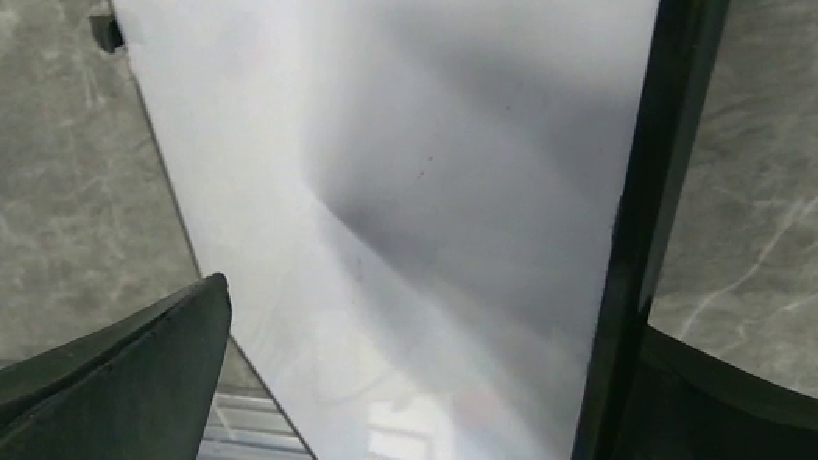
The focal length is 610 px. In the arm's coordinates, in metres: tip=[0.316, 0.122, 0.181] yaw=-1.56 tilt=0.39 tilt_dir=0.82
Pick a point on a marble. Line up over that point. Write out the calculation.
Marble: pixel (781, 259)
Going straight down, the gripper lands at: (508, 52)
Gap right in the picture ~ 0.145 m
Gap up in the picture ~ -0.093 m
Picture right, in the arm's axes = (cos(yaw), sin(yaw)) = (cos(-1.56), sin(-1.56)) = (0.011, -1.000)
Picture up, in the arm's axes = (-sin(yaw), cos(yaw)) = (1.000, 0.011)
Move = gap right * picture right + gap up * picture up = 0.145 * (0.011, -1.000) + (-0.093) * (1.000, 0.011) = (-0.091, -0.146) m
Goal = tip + move = (0.316, 0.122) + (-0.091, -0.146) = (0.225, -0.024) m
Length of the move = sqrt((-0.091)**2 + (-0.146)**2) = 0.172 m
Lined up before the move (within 0.02 m)? 0.172 >= 0.02, so no
